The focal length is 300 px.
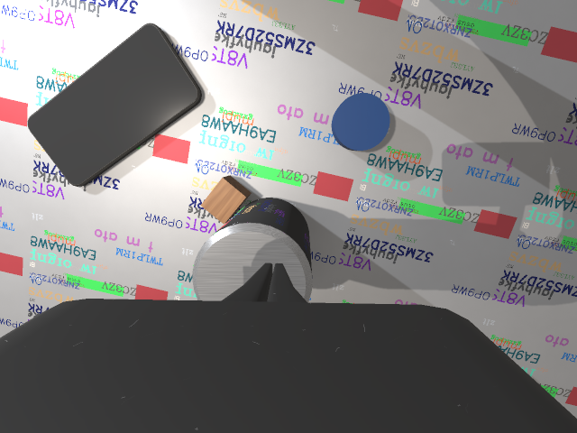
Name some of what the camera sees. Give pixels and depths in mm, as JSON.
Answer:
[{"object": "can", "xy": [254, 248], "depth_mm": 172}, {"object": "block", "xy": [225, 198], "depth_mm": 252}, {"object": "cylinder", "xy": [361, 122], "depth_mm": 238}, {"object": "phone", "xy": [115, 105], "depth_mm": 259}]

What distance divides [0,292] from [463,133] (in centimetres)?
48.5

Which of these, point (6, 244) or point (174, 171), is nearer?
point (174, 171)

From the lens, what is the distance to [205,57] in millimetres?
254

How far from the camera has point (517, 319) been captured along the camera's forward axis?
29.0 centimetres

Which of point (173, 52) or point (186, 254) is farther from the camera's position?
point (186, 254)

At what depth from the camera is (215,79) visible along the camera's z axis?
0.26 m

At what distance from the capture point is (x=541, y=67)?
9.56 inches

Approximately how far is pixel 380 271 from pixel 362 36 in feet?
0.69

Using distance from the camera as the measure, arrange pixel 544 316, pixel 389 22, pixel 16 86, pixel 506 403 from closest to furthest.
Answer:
1. pixel 506 403
2. pixel 389 22
3. pixel 16 86
4. pixel 544 316

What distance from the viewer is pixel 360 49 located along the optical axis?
24.7cm

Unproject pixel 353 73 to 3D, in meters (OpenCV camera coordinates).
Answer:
(0.055, -0.121, 0.251)

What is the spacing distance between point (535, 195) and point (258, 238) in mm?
258

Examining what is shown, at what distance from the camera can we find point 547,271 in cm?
27.8

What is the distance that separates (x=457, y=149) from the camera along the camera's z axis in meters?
0.26

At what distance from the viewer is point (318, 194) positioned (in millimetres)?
274

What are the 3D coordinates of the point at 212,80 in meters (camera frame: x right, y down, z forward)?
(-0.066, -0.118, 0.258)

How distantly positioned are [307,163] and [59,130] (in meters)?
0.23
